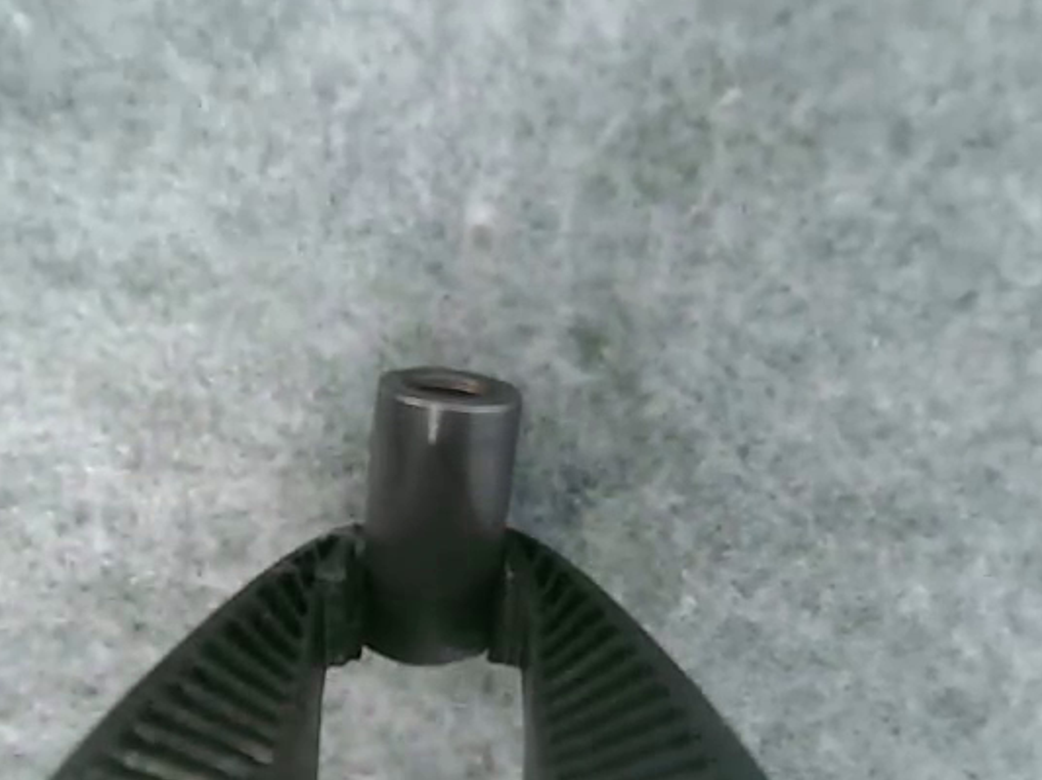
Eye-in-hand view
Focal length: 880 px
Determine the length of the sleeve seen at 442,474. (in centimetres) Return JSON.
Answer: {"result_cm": 3.9}
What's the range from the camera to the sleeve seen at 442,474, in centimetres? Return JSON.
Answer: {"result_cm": 10.7}
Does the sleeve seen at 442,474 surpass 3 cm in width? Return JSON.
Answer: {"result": false}
